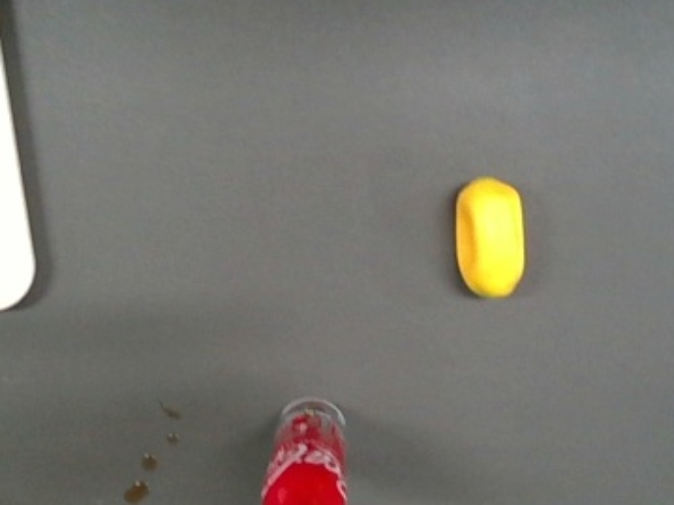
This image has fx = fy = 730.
(1) Could you estimate how far the bottle at (306, 498) is from the camera? [cm] Tell me briefly.
Solution: Depth: 41.3 cm.
(2) How far from the camera would you say the surface at (348, 111) is? [cm] Tell me briefly.
Solution: About 50.8 cm.
(3) Need depth of the surface at (107, 500) from the camera. [cm] Tell me briefly.
Solution: That's 55.8 cm.
(4) Say the depth of the surface at (2, 419). [cm] Tell me briefly.
Solution: Around 54.7 cm.
(5) depth of the surface at (594, 443)
[cm] Tell me briefly.
Solution: Somewhere near 54.9 cm.
(6) Estimate the camera's range to the surface at (209, 301). [cm] Tell me briefly.
Solution: Close to 53.1 cm.
(7) Give me the range from the camera to the surface at (348, 231). [cm] Tell me briefly.
Solution: Depth: 52.2 cm.
